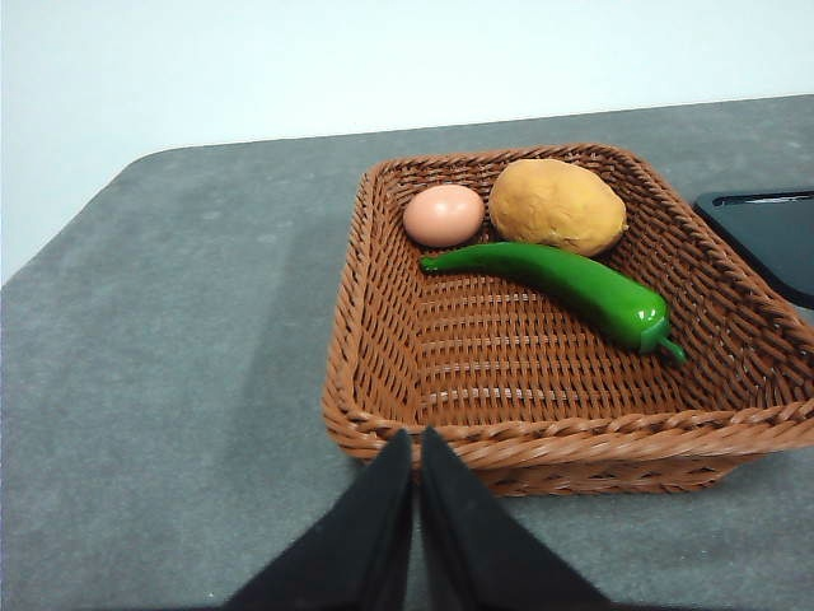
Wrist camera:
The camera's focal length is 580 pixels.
Which direction, left or right, in the image should the green pepper at (572, 283) be carried to place it onto the smaller pale pink fruit at (445, 215)? left
Suppose the frame were flipped horizontally; would the smaller pale pink fruit at (445, 215) then be rightward of the green pepper at (572, 283)? yes
Pushing the orange round fruit at (556, 205) from its right side in the image, would it travel toward the middle or the edge of the photo? the middle
If this photo were placed immediately to the right of another photo, would the orange round fruit at (556, 205) be closer to the join than to this photo's outer edge? no
